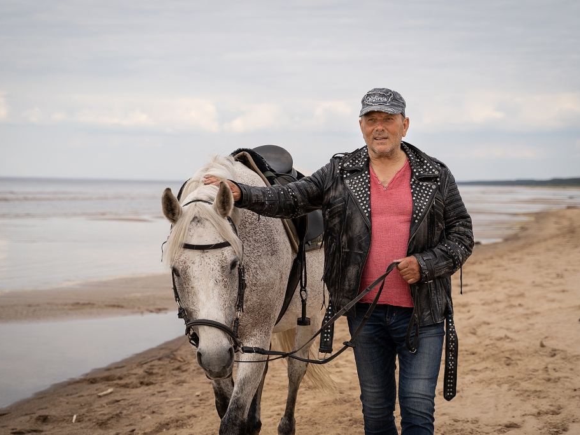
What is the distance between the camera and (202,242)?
2.23 m

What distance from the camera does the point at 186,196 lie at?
255 centimetres

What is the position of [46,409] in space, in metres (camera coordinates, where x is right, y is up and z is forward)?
(-2.11, -1.66, 4.28)

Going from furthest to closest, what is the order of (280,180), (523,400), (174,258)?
(523,400)
(280,180)
(174,258)

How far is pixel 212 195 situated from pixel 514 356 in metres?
3.98

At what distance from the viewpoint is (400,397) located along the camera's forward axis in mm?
2400

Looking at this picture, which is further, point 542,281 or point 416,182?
point 542,281

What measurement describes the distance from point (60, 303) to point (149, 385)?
3.68m

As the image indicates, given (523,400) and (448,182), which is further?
(523,400)

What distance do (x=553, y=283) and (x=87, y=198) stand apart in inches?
1602

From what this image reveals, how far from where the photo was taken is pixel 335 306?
8.59 feet

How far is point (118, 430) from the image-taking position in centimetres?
392

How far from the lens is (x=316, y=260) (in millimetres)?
3639

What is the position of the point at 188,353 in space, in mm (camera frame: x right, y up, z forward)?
(-1214, -1623, 5929)

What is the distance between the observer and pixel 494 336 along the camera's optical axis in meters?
5.72

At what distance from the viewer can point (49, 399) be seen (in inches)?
178

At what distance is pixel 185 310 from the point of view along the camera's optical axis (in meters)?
2.31

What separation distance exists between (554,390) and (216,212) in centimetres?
340

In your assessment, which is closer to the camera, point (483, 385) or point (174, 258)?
point (174, 258)

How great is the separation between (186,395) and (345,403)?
149 cm

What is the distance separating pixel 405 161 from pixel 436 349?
0.93 meters

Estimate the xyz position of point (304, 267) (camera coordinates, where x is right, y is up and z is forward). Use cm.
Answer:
(9, -32, 317)

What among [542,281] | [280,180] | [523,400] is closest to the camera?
[280,180]
